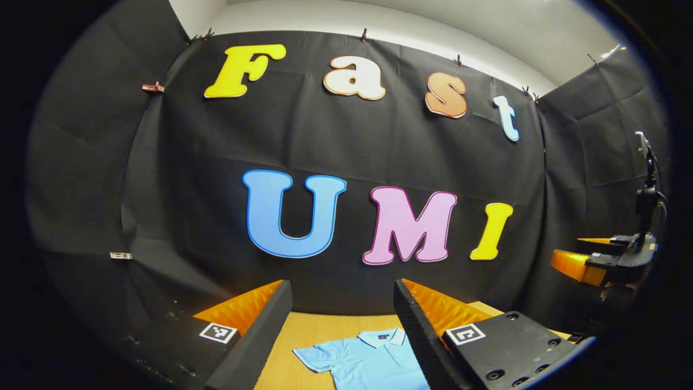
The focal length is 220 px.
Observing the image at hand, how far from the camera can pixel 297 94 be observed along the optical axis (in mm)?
659

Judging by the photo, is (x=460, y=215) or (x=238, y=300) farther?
(x=460, y=215)

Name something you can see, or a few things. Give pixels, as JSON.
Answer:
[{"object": "table", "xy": [292, 376]}, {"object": "light blue shirt", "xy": [373, 373]}]

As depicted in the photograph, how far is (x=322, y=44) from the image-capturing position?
2.290 ft

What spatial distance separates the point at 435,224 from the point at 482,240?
0.272 metres

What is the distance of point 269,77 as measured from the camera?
64.3 cm

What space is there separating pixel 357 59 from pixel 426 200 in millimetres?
680

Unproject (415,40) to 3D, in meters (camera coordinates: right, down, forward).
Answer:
(0.366, -0.928, 0.836)

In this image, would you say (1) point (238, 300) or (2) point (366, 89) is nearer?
(1) point (238, 300)

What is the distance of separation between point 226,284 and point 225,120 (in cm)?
64.8

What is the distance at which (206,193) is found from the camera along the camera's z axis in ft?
1.987

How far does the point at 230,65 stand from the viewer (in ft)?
2.003

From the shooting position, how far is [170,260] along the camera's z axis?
58.3 centimetres

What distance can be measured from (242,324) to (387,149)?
2.262 ft

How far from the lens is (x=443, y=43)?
0.888m

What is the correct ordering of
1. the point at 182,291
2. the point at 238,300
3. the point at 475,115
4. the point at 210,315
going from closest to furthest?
the point at 210,315, the point at 238,300, the point at 182,291, the point at 475,115

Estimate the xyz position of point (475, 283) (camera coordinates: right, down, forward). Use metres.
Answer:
(0.577, 0.458, 0.783)

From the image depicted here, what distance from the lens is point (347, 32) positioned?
743 millimetres
